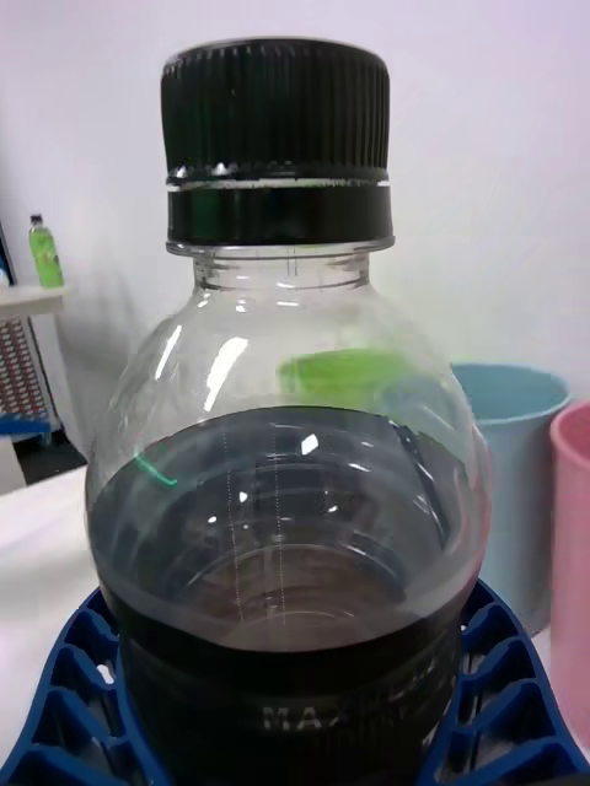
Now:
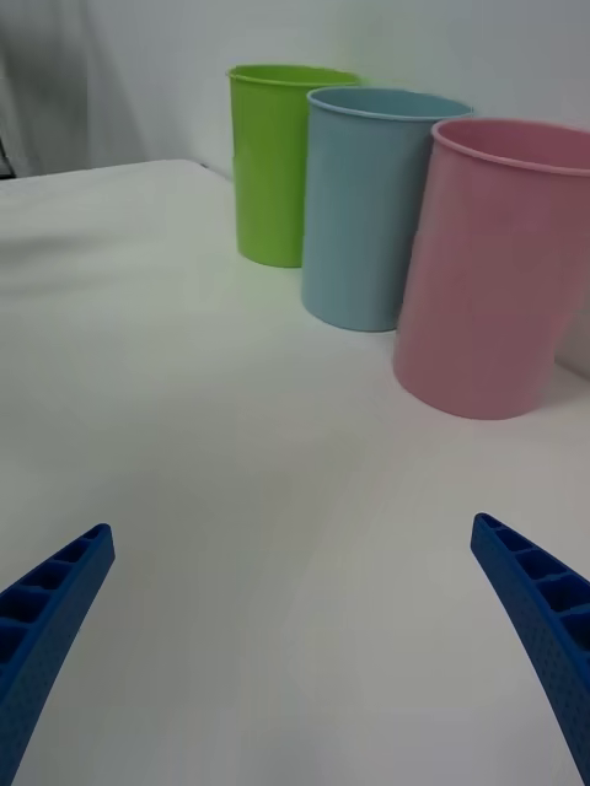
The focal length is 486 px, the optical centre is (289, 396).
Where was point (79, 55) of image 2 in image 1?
[123, 339]
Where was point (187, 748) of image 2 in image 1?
out of view
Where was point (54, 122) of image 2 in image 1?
[100, 389]
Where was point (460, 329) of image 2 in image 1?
out of view
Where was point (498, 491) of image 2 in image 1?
out of view
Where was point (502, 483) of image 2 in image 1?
out of view
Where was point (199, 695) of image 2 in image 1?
out of view
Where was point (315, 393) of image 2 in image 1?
out of view
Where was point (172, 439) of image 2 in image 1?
out of view
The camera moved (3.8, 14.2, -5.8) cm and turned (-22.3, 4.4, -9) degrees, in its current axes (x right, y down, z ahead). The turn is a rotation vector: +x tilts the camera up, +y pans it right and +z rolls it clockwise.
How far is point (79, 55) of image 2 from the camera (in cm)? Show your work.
Match in image 1: (123, 339)
Lens distortion: too large to triangulate
Estimated depth ≈ 140.1 cm
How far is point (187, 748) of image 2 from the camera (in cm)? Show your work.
Match in image 1: out of view, so can't triangulate
Estimated depth ≈ 24.3 cm
